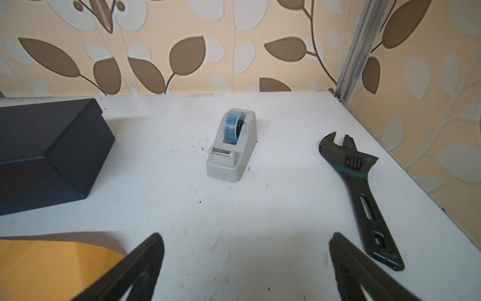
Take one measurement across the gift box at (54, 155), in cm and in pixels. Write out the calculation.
True size ≈ 14.3 cm
Edge pixels: (50, 102), (59, 203)
Apparent size = √((59 - 50)² + (203 - 102)²) = 101 px
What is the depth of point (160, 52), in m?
0.43
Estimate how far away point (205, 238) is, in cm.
19.5
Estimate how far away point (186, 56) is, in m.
0.43
